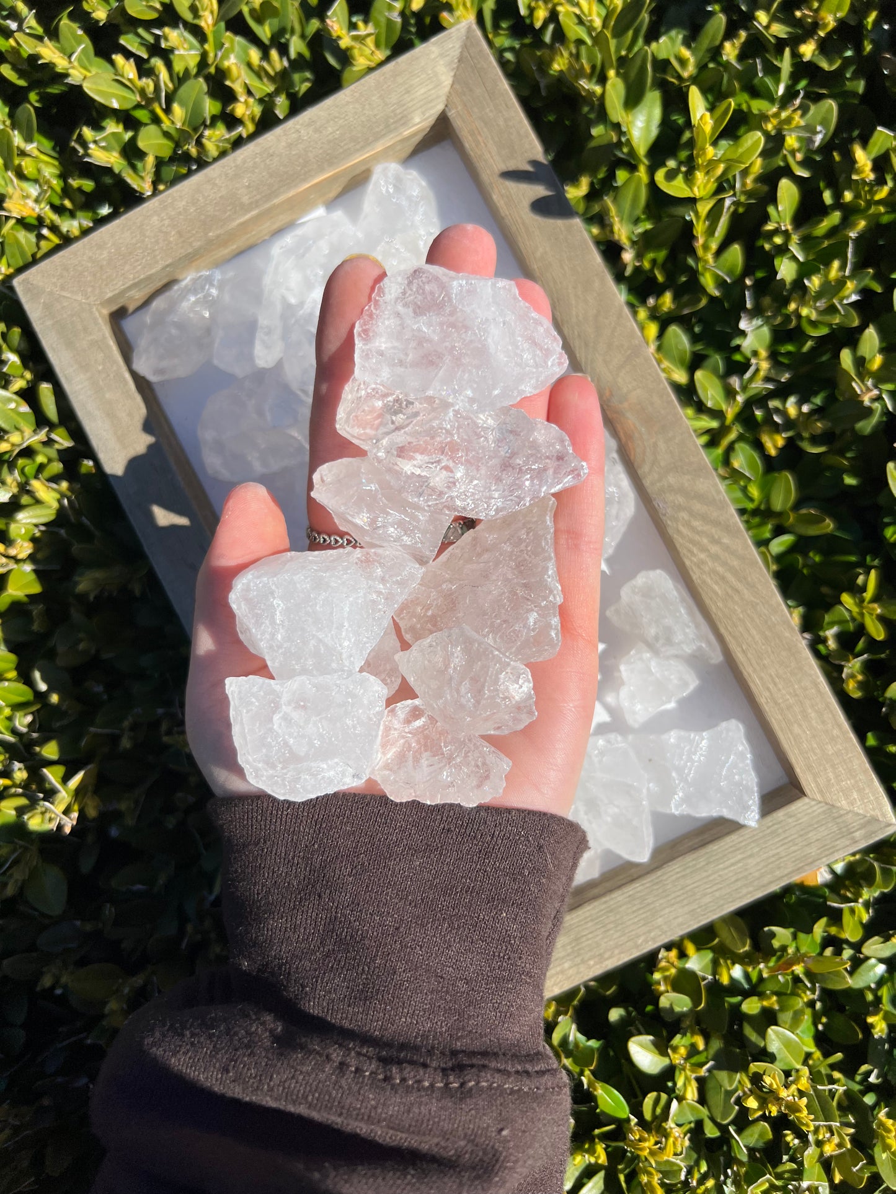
Is the green leaf at (645, 123) or the clear quartz crystal at (479, 460) the nearer one?
The clear quartz crystal.
Check whether point (6, 193) lies at a greater depth than the ribbed sleeve cuff. (yes/no)
Yes.
What's the distance from my viewpoint to point (438, 707)?
32.7 cm.
